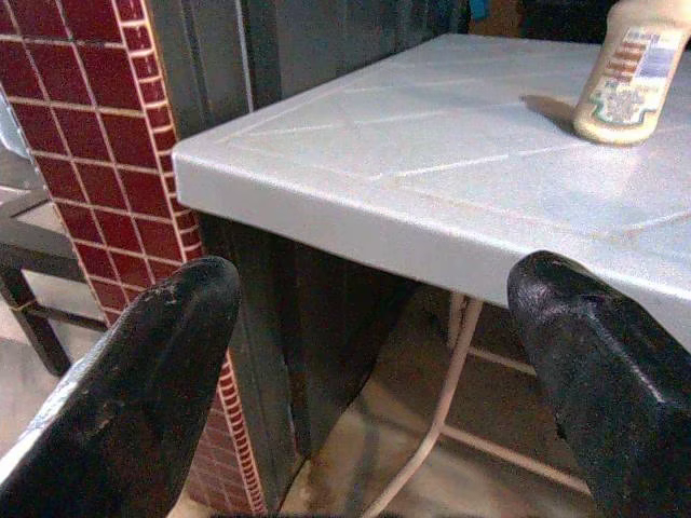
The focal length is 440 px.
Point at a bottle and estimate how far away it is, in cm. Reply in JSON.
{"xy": [632, 76], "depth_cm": 32.4}
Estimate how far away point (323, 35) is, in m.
0.477
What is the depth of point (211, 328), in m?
0.081
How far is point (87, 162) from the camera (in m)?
0.375
